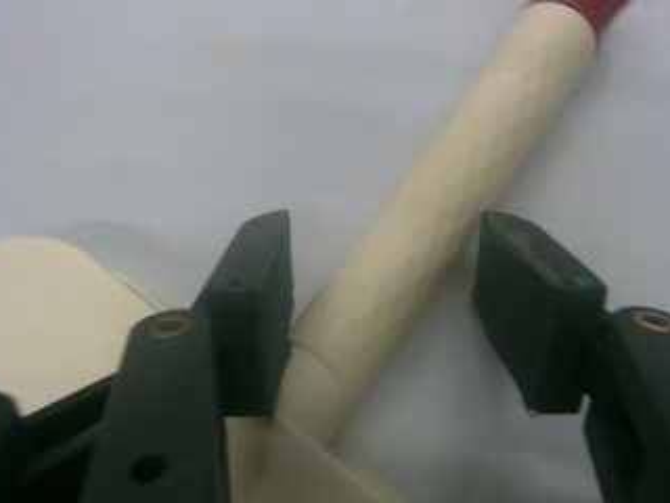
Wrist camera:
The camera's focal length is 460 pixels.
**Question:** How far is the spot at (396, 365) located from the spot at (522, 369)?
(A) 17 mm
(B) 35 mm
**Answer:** B

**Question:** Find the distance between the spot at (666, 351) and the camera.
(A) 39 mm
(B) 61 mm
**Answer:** B

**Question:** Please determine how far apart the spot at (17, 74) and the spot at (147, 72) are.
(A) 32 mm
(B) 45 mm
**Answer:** B

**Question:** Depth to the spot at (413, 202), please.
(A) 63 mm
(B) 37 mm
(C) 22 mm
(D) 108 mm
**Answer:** D

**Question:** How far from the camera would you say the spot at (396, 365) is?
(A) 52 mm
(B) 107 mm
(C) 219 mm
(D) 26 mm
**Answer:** B

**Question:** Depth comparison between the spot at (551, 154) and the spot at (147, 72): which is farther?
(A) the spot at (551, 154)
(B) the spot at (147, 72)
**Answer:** B

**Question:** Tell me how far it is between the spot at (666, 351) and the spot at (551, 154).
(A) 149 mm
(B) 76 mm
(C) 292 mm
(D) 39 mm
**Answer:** B

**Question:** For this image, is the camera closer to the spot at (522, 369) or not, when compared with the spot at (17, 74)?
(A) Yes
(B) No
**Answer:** A

